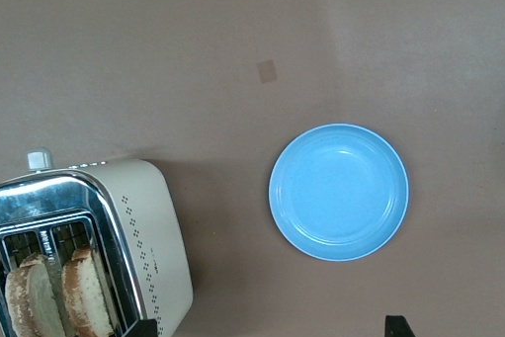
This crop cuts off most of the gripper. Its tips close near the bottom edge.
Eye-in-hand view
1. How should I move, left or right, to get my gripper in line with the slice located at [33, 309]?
Left, that's it.
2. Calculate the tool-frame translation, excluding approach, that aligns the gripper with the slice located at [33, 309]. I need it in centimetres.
Move the gripper 24.5 centimetres left and 7.8 centimetres down.
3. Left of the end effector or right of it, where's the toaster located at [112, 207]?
Hmm, left.
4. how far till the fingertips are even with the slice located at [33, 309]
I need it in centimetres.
Around 19.3 centimetres to go.
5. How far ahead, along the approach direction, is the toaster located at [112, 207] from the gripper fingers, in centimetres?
Still 23.5 centimetres.
